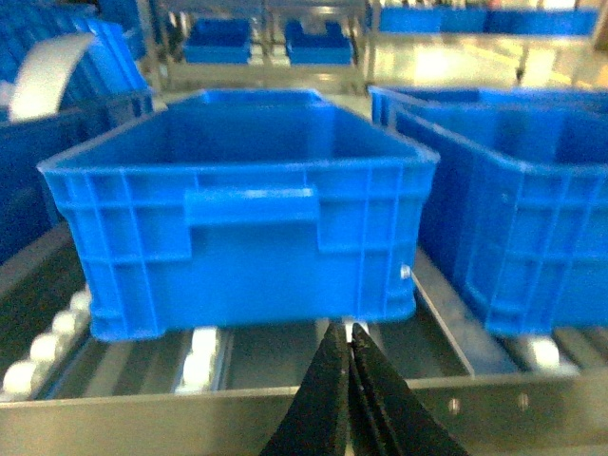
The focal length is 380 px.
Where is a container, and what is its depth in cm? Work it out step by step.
Position in the image: (218, 214)
Edges: (71, 229), (423, 202)
Apparent size = √((423 - 71)² + (229 - 202)²) = 353 px
Actual size ≈ 29.1 cm
Distance from the camera = focal length · actual size / apparent size = 380 · 29.1 / 353 = 31.3 cm
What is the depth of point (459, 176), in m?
0.40
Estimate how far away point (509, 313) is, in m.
0.35
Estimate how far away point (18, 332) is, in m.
0.39
